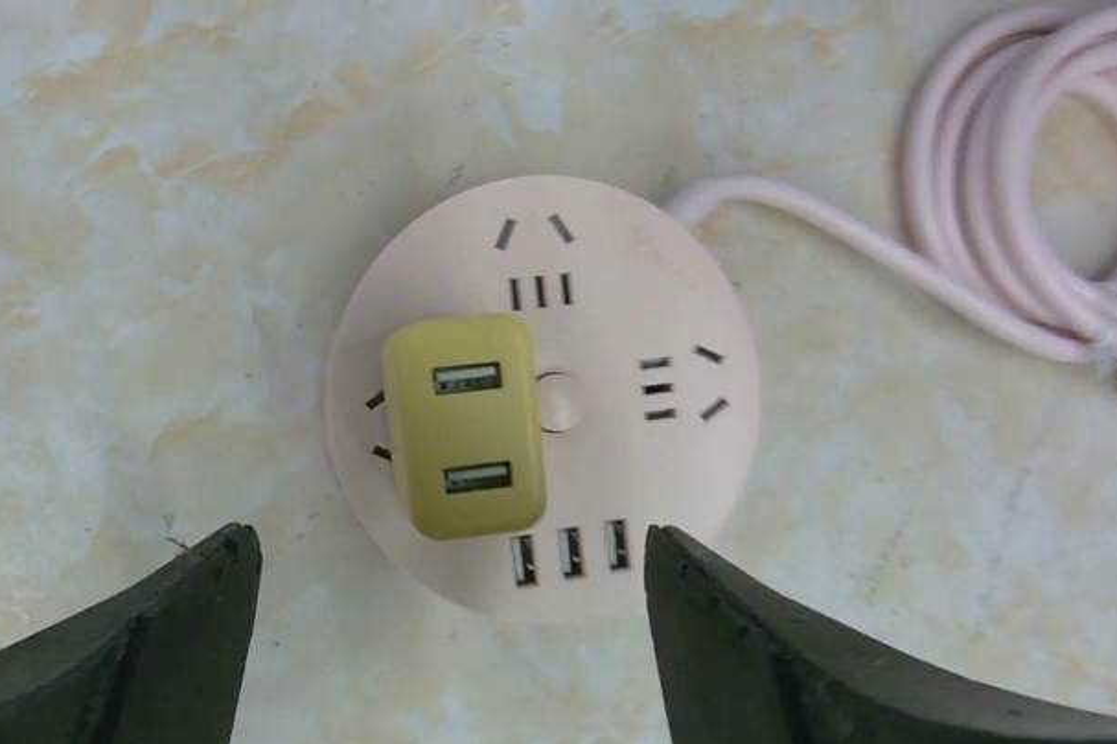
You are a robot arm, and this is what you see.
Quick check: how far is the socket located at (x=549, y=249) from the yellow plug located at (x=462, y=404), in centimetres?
approx 6.4 cm
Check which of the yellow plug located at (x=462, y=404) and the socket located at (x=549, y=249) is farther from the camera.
The socket is deeper.
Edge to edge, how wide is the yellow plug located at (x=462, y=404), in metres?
My estimate is 0.027 m.
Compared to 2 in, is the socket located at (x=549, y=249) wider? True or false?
True
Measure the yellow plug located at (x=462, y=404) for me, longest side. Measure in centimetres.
About 3.8 cm.
